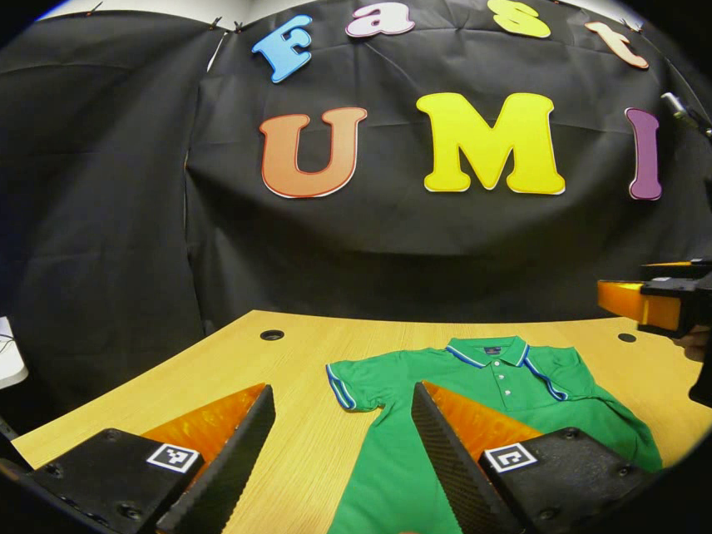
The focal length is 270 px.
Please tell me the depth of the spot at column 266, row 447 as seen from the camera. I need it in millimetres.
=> 241
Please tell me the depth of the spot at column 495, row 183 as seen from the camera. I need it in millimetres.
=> 520
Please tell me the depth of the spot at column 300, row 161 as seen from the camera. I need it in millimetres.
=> 650
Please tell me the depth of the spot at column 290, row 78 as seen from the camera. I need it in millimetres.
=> 603
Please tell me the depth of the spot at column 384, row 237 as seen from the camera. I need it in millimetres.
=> 626
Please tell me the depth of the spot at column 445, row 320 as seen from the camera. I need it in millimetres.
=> 639
